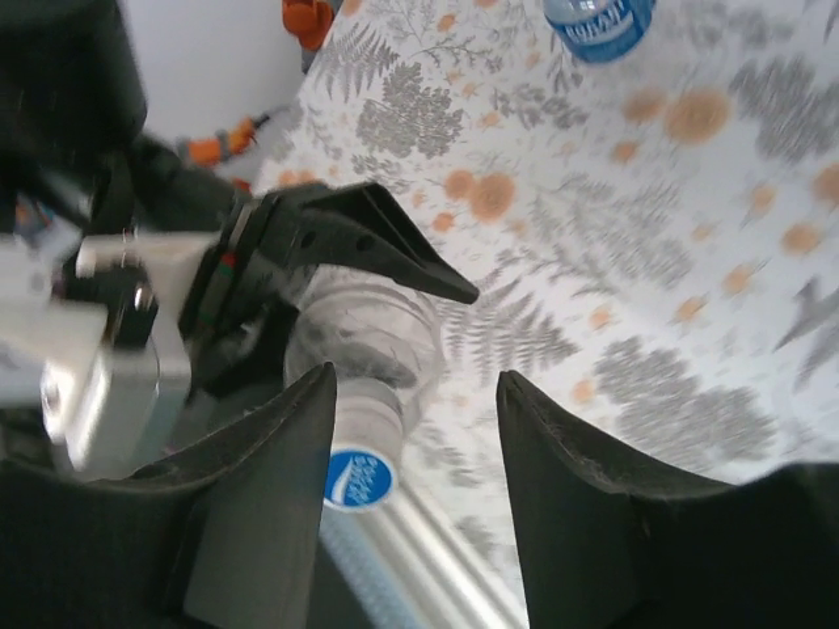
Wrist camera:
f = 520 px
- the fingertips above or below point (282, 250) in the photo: below
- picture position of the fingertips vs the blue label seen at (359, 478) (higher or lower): higher
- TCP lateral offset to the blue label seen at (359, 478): left: 18 mm
